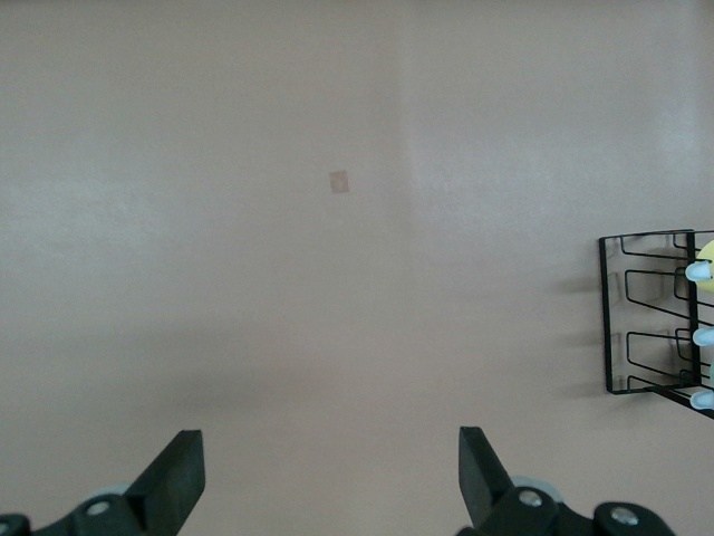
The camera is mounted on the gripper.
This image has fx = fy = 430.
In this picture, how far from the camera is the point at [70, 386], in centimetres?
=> 59.9 centimeters
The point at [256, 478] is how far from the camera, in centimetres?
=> 61.4 centimeters
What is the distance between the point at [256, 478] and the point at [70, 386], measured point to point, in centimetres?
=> 28.9 centimeters
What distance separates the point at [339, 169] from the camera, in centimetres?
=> 59.2 centimeters
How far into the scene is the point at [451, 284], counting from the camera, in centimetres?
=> 60.6 centimeters
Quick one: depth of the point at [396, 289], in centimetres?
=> 60.4 centimeters
